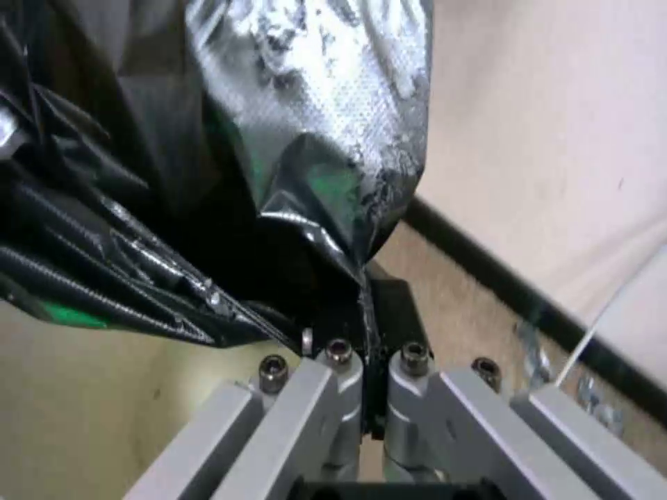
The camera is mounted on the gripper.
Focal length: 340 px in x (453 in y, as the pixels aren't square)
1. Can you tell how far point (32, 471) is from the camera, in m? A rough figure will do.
Approximately 0.40 m
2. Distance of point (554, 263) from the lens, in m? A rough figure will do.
Approximately 0.55 m
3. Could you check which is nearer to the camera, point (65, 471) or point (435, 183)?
Point (65, 471)
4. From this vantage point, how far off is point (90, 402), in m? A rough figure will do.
Approximately 0.44 m
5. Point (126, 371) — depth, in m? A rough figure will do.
Approximately 0.45 m
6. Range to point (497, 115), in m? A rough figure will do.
Approximately 0.47 m
